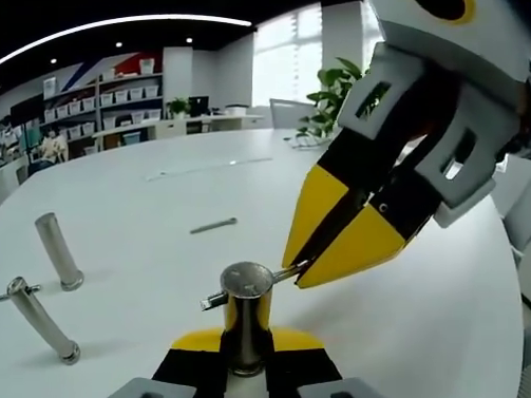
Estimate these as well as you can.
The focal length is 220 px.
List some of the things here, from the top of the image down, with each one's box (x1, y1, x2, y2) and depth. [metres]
green potted plant: [297, 57, 385, 140]; 0.636 m
white storage bin: [139, 58, 155, 75]; 3.468 m
white storage bin: [145, 86, 159, 98]; 3.745 m
white storage bin: [100, 93, 113, 107]; 3.338 m
green potted plant: [167, 97, 190, 119]; 2.744 m
white storage bin: [81, 97, 95, 111]; 3.189 m
white storage bin: [148, 109, 162, 121]; 3.956 m
white storage bin: [103, 117, 116, 130]; 3.593 m
white storage bin: [81, 122, 95, 135]; 3.419 m
white storage bin: [69, 126, 81, 139]; 3.311 m

